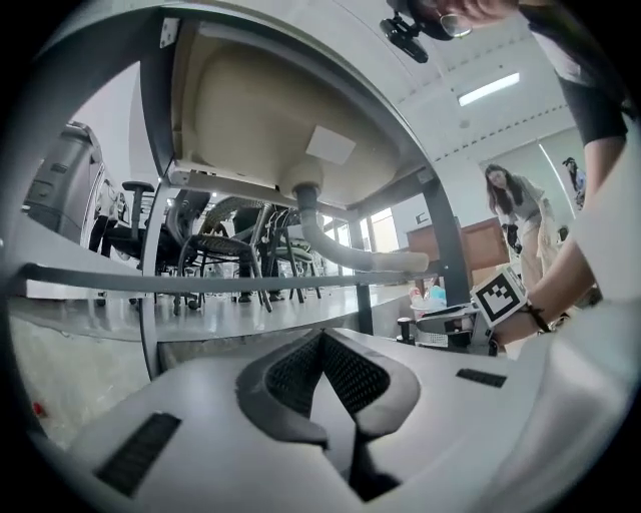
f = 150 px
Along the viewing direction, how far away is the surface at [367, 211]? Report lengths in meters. 0.588 metres
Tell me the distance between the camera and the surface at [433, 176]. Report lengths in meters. 0.353 metres
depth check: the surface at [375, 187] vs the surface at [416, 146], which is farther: the surface at [375, 187]
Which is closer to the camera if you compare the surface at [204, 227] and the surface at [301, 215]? the surface at [301, 215]
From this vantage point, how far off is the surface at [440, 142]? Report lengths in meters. 2.109 metres
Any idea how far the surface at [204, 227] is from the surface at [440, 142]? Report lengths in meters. 3.923 metres
